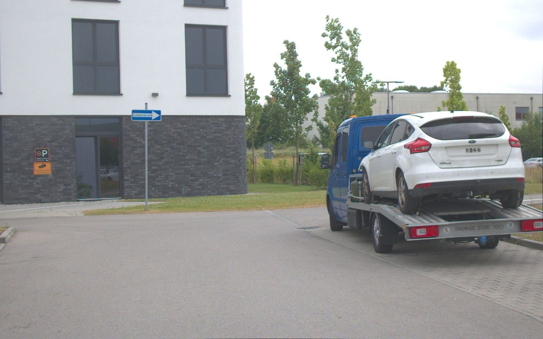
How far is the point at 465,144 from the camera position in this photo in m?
13.3

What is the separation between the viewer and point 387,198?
53.0ft

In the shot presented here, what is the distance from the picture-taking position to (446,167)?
13373 mm

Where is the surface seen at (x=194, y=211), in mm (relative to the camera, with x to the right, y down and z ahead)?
(-2045, 1236, 26462)

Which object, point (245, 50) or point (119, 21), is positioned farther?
point (245, 50)

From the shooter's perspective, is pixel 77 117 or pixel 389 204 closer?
pixel 389 204

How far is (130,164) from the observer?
33533mm

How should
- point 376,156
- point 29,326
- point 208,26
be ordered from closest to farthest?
point 29,326, point 376,156, point 208,26

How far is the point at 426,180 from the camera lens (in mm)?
13398

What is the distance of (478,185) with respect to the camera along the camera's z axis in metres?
13.3

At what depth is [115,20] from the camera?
109ft

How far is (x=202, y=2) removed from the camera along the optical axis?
35.0 meters

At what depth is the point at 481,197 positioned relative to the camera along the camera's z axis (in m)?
13.3

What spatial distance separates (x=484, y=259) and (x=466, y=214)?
32.3 inches

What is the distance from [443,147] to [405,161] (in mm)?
885

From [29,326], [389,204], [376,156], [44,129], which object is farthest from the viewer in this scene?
[44,129]

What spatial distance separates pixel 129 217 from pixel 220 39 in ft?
40.5

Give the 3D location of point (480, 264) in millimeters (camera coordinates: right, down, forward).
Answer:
(2961, 1377, 13628)

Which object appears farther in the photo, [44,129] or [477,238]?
[44,129]

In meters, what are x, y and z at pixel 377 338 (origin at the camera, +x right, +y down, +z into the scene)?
(0.91, 1.45, 8.21)

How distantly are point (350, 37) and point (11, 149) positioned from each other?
1433cm

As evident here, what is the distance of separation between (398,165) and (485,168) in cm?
162

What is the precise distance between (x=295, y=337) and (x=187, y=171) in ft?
86.4
